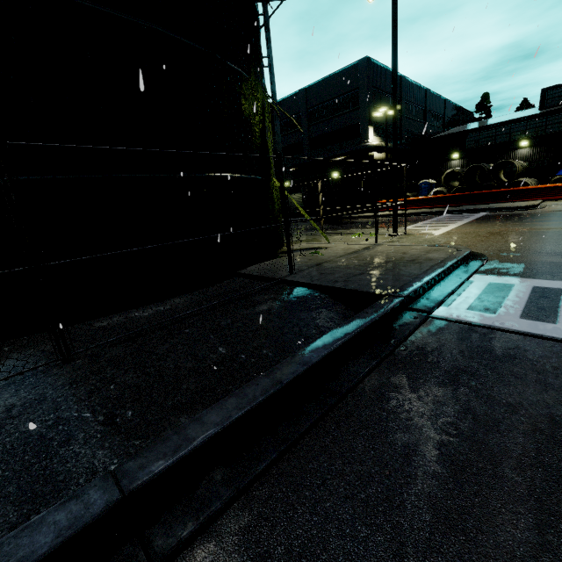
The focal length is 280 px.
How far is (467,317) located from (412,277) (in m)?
1.64

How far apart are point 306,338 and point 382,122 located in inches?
1344

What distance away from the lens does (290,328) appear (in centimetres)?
499

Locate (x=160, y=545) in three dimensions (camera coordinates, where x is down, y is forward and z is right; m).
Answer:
(1.68, 1.78, -0.76)

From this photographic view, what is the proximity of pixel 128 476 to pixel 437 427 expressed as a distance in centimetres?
256

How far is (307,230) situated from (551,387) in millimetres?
19602

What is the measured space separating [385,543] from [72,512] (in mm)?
2003

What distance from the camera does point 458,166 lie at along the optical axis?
32.5 m

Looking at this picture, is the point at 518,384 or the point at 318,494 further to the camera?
the point at 518,384

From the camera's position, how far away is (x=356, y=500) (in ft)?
6.50

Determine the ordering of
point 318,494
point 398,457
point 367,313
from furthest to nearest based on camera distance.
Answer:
1. point 367,313
2. point 398,457
3. point 318,494

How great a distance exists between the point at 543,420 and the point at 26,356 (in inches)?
271

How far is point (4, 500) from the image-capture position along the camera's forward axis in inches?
92.3

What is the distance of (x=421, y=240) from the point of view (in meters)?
11.3

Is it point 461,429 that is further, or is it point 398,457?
point 461,429

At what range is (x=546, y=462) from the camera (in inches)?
82.7

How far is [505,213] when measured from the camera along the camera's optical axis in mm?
18172

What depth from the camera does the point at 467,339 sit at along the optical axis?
12.8ft

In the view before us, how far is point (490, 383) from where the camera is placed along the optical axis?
9.82 ft

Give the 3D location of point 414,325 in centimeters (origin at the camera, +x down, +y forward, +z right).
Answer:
(68, 432, 206)

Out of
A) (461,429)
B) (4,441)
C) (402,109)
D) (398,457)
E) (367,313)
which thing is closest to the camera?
(398,457)

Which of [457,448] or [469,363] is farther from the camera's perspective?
[469,363]

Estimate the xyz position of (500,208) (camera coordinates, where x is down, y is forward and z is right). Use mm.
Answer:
(-5128, 19891, 15571)
